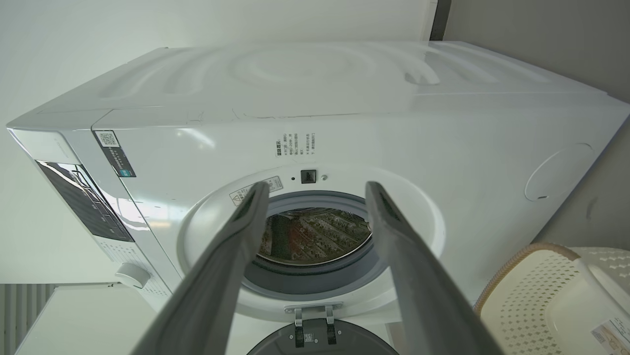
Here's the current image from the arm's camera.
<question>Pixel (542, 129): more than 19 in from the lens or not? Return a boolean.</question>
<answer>False</answer>
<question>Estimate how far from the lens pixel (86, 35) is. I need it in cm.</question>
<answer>70.3 cm.</answer>
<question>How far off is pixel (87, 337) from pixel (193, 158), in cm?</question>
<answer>178.4 cm.</answer>
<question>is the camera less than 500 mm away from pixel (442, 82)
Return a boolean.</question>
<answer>True</answer>
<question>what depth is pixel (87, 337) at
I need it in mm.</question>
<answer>1298 mm.</answer>
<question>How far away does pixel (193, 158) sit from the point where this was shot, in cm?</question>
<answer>29.8 cm.</answer>
